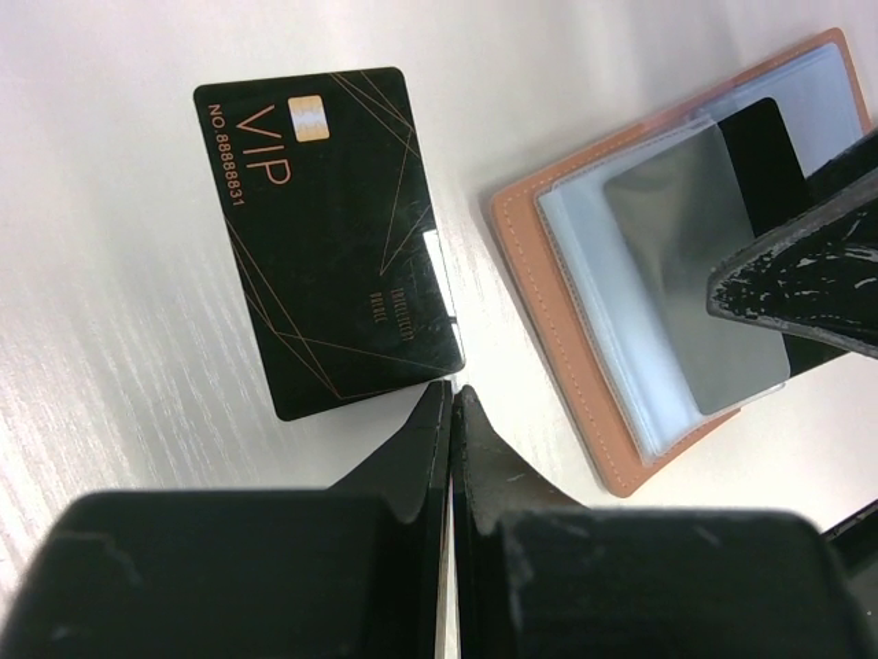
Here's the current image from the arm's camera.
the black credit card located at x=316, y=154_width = 5 centimetres
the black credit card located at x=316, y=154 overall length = 8 centimetres
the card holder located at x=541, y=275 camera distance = 16 centimetres
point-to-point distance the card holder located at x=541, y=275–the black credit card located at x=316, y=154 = 7 centimetres
